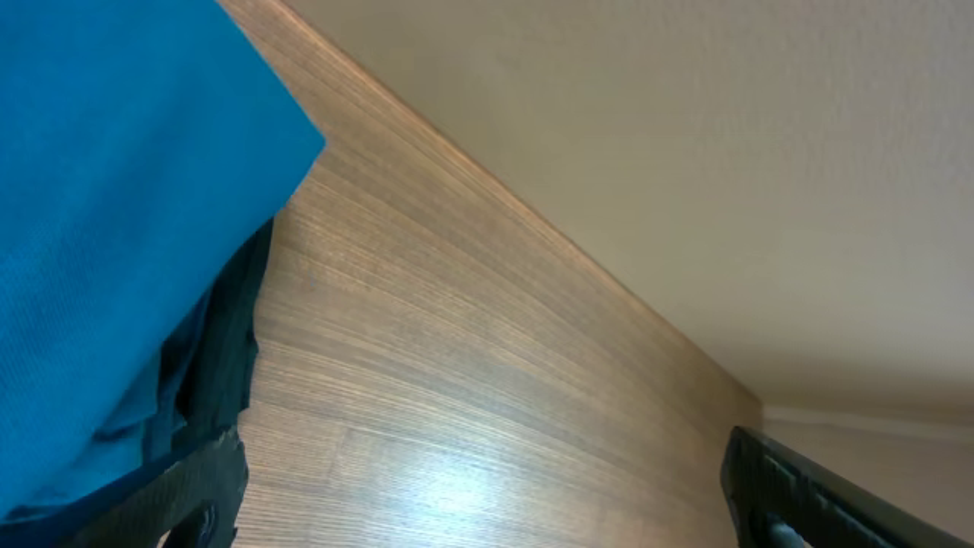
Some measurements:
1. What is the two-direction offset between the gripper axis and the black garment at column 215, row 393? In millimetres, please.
146 mm to the left; 101 mm down.
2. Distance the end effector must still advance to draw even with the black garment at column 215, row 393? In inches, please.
5.4 in.
